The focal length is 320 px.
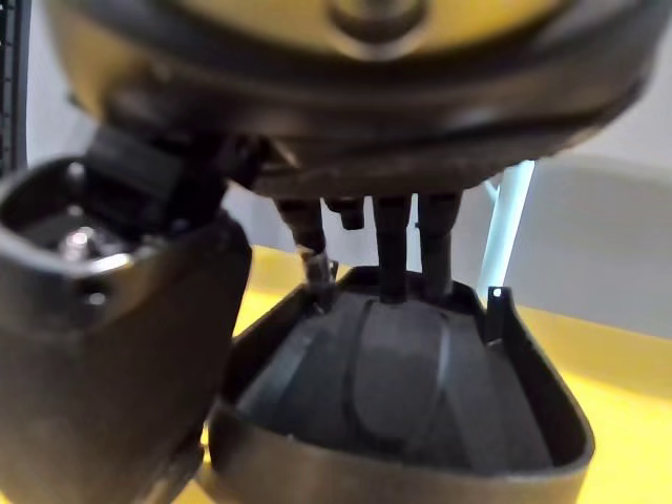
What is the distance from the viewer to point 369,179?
7.0 cm

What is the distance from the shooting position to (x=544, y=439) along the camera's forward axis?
137 millimetres

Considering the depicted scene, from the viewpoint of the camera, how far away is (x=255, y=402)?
150mm

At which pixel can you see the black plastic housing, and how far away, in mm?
(402, 386), 187 mm

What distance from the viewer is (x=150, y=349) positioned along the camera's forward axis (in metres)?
0.059

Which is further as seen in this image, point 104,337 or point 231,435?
point 231,435

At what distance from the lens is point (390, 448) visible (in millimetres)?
144

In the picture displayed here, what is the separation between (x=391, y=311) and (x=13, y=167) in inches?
30.81

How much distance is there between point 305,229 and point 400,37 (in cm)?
11.4

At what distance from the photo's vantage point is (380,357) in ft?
0.679

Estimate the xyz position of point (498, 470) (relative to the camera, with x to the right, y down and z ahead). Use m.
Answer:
(0.067, 0.093, 0.136)

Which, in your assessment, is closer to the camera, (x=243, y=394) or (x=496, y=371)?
(x=243, y=394)

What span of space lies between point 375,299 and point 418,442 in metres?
0.132

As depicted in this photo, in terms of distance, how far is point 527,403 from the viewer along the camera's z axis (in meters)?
0.160

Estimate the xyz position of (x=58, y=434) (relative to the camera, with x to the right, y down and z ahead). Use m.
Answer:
(-0.049, 0.031, 0.053)

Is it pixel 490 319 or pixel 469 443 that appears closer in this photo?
pixel 469 443

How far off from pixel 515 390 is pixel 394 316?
0.330 feet

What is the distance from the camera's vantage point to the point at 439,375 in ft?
0.652
